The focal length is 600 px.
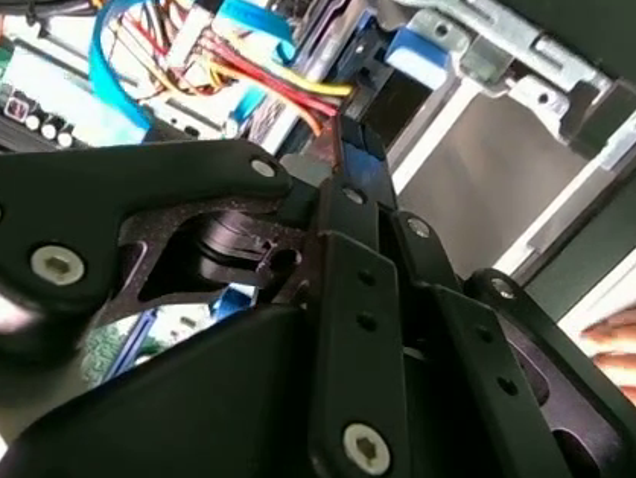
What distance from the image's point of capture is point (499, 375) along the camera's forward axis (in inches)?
3.51

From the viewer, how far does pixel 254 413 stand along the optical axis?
7.3cm

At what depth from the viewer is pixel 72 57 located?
0.307 m

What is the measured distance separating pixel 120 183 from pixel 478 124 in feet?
0.768

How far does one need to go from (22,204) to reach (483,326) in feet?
0.231

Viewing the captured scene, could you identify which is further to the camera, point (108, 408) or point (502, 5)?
point (502, 5)

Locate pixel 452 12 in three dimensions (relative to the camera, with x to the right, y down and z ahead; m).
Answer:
(0.033, -0.055, 0.144)

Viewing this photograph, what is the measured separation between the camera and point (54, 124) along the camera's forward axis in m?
0.311

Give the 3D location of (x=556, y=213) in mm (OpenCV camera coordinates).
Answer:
(70, -8, 177)

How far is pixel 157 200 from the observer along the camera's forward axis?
91 mm

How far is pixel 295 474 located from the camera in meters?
0.066

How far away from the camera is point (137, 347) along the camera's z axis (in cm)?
40.4

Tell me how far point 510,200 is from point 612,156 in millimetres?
69

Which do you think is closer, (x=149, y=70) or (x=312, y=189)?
(x=312, y=189)

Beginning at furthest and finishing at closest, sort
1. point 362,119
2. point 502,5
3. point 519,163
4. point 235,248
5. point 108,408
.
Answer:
1. point 519,163
2. point 362,119
3. point 502,5
4. point 235,248
5. point 108,408

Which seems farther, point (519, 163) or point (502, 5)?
point (519, 163)

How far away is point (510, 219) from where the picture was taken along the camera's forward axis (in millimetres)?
230

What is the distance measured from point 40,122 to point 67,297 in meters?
0.277

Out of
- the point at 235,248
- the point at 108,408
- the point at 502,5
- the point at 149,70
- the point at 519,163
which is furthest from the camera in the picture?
the point at 149,70

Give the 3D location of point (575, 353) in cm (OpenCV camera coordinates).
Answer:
(4.8, 2.1, 11.3)

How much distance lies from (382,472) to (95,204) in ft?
0.166

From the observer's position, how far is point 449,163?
30.5 centimetres

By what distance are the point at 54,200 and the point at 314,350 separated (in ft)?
0.129
